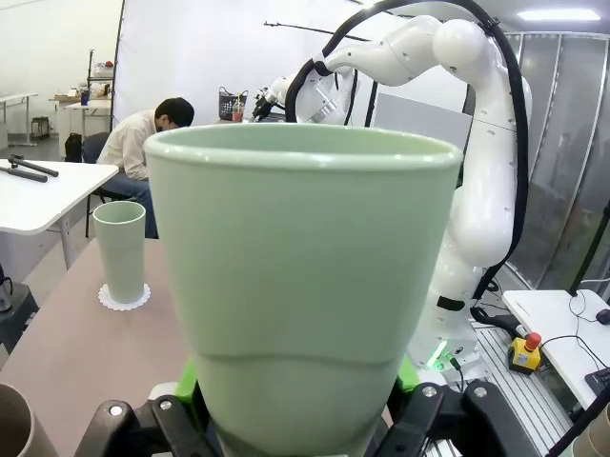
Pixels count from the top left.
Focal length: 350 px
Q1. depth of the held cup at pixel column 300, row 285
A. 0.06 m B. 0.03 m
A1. A

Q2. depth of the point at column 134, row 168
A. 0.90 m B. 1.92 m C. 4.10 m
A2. B

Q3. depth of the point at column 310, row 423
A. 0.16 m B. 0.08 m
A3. B

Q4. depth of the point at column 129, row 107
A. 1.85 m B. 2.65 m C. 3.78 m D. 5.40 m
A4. B

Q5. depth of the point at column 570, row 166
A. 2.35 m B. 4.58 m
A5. A

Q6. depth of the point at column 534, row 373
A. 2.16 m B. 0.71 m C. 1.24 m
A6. B

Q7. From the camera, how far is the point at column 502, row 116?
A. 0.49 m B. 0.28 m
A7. A

